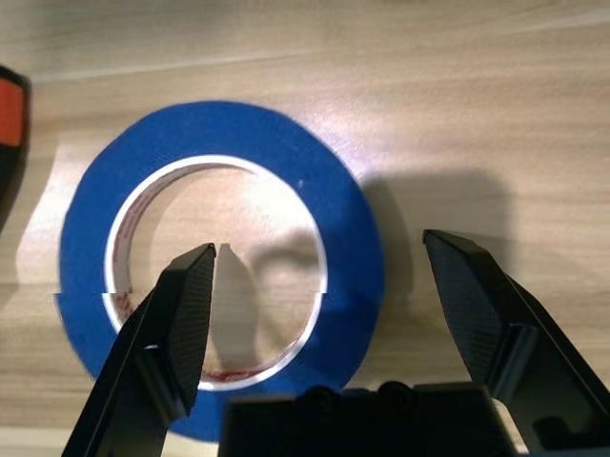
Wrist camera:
Straight-line distance, the tape roll near x=342, y=239 to pixel x=575, y=384: 8.9 centimeters.
The distance between the camera and the tape roll near x=342, y=239 comes out to 14.4 centimeters.
Pixel x=126, y=390 sits 7.0 centimeters from the camera.
The distance between the lens and pixel x=36, y=169 is 17.0 centimeters.
Looking through the camera, pixel x=470, y=149 is about 14.8 centimeters away.
Compared with pixel x=575, y=384, pixel x=474, y=206 is farther from the lens by 8.2 centimeters.
